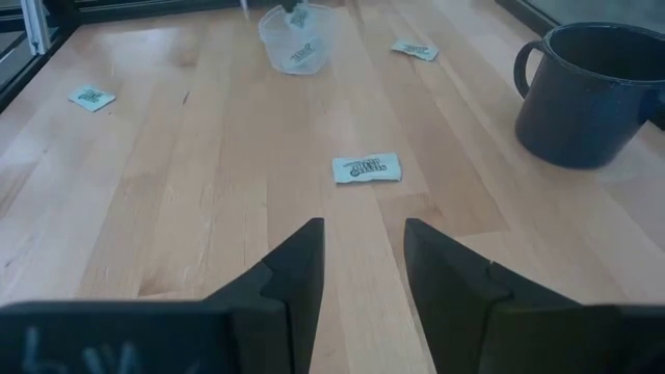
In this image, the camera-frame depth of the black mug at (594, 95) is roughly 0.249 metres.
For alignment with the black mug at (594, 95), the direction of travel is right.
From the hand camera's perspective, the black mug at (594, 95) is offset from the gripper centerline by 0.032 metres up.
